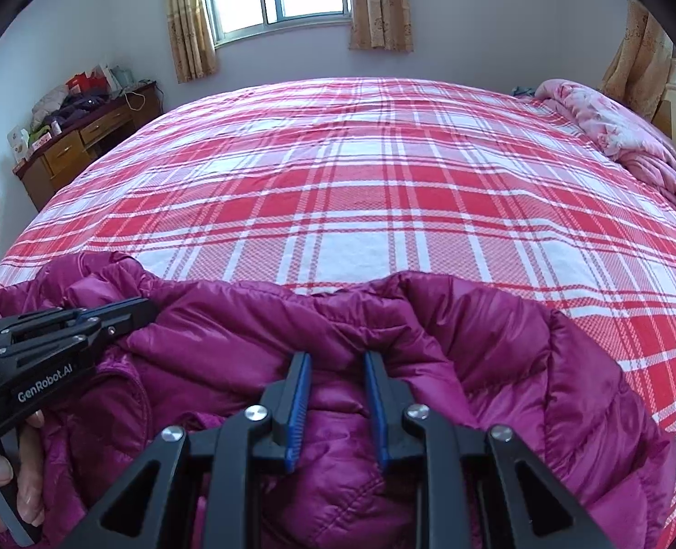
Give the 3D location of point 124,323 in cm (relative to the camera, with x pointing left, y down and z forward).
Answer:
(11.5, 2.5, 11.8)

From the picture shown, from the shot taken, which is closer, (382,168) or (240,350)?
(240,350)

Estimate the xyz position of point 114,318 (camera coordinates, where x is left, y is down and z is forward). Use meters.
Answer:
(0.123, 0.022, 0.117)

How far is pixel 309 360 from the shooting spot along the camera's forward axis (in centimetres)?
11.2

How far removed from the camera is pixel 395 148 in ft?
0.910

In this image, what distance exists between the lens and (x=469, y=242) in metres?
0.169

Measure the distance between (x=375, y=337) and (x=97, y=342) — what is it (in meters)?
0.142

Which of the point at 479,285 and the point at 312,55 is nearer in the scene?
the point at 479,285

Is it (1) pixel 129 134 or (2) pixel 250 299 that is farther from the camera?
(1) pixel 129 134

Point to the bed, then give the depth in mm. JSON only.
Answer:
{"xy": [388, 183], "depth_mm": 224}

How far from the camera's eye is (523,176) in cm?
23.6

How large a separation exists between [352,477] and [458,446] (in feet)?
0.131

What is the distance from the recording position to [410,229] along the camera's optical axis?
18.1 centimetres

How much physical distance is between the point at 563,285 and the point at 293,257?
0.179 metres

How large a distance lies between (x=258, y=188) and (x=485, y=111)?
0.488m

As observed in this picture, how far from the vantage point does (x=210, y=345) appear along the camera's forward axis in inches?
4.44

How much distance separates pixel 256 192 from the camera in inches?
9.25

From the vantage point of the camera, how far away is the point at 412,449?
65 millimetres
